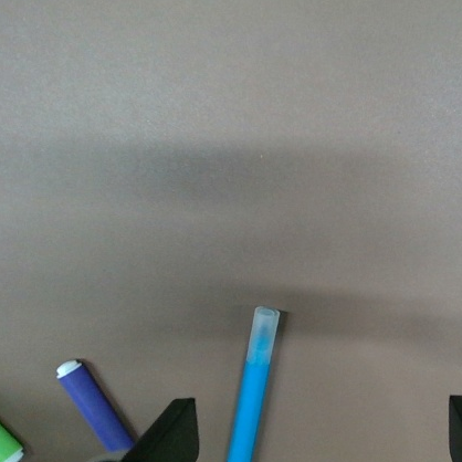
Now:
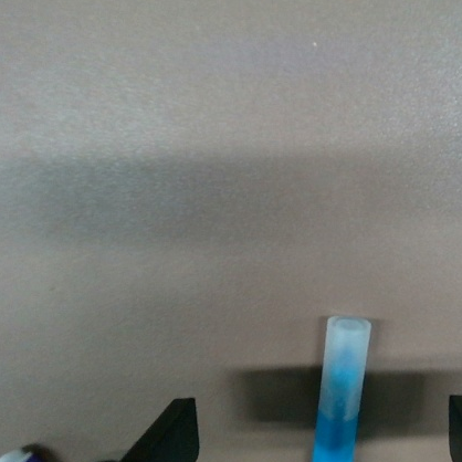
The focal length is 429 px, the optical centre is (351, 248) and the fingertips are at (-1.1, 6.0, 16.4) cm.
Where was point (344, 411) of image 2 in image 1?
[261, 360]
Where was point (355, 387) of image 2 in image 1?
[268, 346]
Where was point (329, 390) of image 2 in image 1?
[251, 347]
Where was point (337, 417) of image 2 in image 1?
[256, 362]
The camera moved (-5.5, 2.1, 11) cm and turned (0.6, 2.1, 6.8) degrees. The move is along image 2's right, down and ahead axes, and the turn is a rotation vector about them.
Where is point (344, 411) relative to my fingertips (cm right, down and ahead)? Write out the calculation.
Match in image 1: (261, 360)
Lens distortion: small
Without the rotation = (261, 360) rotated by (-0.6, -2.1, -6.8) degrees = (259, 377)
Disparity in x = 259 - 344 = -85 px
Pixels from centre = 259 - 351 = -92 px
Depth = (focal length · move right - pixels from centre · move ahead) / disparity = (429 · (-5.5) - (-92) · 11) / (-85) = (-2359.5 - (-1012)) / (-85) = -1347.5 / (-85) = 15.9 cm
Right of the camera = (x - centre x) · depth / focal length = (344 - 351) · 15.9 / 429 = -0.3 cm
Down from the camera = (y - centre y) · depth / focal length = (411 - 248) · 15.9 / 429 = 6.0 cm
From the fingertips = (right, down, depth) - fingertips = (-0.3, 6.0, 15.9) - (-1.1, 6.0, 16.4) = (0.8, 0.0, -0.5) cm
If I closed now, would that point be between the fingertips? yes
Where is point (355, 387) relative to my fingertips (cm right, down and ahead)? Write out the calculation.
Match in image 1: (268, 346)
Lens distortion: small
Without the rotation = (268, 346) rotated by (-0.6, -2.1, -6.8) degrees = (264, 362)
Disparity in x = 264 - 355 = -91 px
Pixels from centre = 264 - 351 = -87 px
Depth = (focal length · move right - pixels from centre · move ahead) / disparity = (429 · (-5.5) - (-87) · 11) / (-91) = (-2359.5 - (-957)) / (-91) = -1402.5 / (-91) = 15.4 cm
Right of the camera = (x - centre x) · depth / focal length = (355 - 351) · 15.4 / 429 = 0.1 cm
Down from the camera = (y - centre y) · depth / focal length = (387 - 248) · 15.4 / 429 = 5.0 cm
From the fingertips = (right, down, depth) - fingertips = (0.1, 5.0, 15.4) - (-1.1, 6.0, 16.4) = (1.2, -1.0, -1.0) cm
If I closed now, would that point be between the fingertips? maybe
